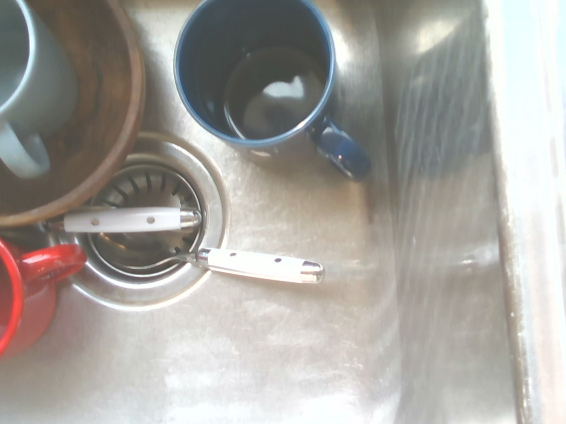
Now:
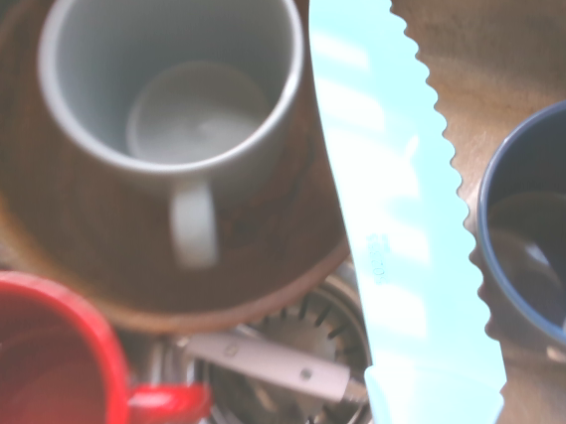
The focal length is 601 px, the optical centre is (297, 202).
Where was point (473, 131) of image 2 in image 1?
hidden
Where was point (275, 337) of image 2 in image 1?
[133, 202]
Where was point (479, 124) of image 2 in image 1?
hidden
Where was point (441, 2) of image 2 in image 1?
out of view
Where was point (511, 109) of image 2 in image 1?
out of view
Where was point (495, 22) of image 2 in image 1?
out of view
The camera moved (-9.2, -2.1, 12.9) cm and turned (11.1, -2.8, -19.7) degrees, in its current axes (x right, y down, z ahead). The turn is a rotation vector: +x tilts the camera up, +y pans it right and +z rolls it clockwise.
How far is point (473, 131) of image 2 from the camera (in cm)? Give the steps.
In image 1: hidden, so can't triangulate
Depth ≈ 30.3 cm
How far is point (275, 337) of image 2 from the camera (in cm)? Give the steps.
In image 1: (133, 202)
Lens distortion: small
Without the rotation = (133, 202) rotated by (-11.1, 2.8, 19.7) degrees = (152, 266)
Shift in x = 152 − 275 = -123 px
Pixels from centre = 152 − 297 = -145 px
Depth = (focal length × move right − pixels from centre × move ahead) / shift = (601 × (-9.2) − (-145) × 12.9) / (-123) = (-5529.2 − (-1870.5)) / (-123) = -3658.7 / (-123) = 29.7 cm
